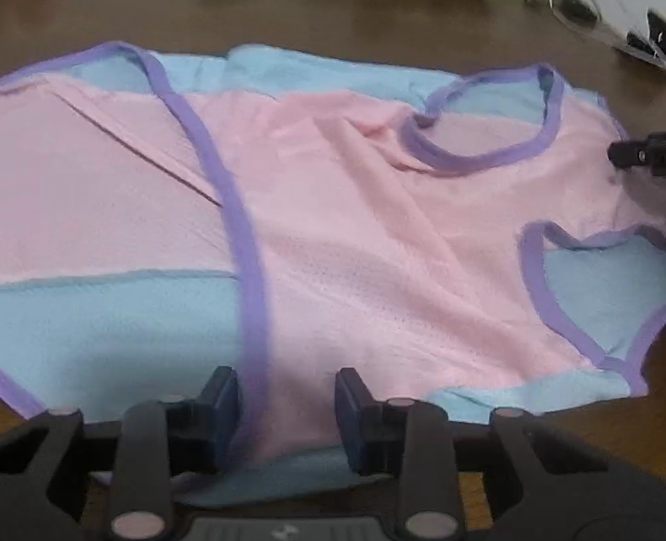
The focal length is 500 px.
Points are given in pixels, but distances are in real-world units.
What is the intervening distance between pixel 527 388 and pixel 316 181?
139 mm

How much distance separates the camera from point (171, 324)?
0.599 feet

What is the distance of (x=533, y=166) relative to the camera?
0.934 ft

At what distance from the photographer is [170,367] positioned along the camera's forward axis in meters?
0.172

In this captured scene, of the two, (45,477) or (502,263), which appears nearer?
(45,477)

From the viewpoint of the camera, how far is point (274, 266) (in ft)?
0.677

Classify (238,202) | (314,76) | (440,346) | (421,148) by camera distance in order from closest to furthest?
(440,346) < (238,202) < (421,148) < (314,76)

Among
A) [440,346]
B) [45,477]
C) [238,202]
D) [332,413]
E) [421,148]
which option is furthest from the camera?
[421,148]

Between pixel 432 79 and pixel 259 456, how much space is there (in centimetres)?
28.9

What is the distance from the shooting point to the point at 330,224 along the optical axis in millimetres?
226

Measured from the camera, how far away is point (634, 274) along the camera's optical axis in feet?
0.804

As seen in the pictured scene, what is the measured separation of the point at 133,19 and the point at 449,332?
359 millimetres

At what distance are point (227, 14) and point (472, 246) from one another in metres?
0.300

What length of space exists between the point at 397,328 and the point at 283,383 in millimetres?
52

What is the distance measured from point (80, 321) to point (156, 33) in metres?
0.270

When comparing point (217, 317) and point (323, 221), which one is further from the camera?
point (323, 221)

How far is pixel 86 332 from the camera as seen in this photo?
0.173 meters

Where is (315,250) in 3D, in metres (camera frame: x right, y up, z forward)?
(-0.007, 0.009, 0.214)

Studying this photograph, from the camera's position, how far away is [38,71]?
28.6 cm

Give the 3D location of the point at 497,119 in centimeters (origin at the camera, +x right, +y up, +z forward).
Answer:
(11.5, 10.2, 32.0)

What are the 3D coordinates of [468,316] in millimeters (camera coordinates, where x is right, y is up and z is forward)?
(56, -19, 202)

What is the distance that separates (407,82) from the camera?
1.079ft

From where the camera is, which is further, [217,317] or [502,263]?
[502,263]
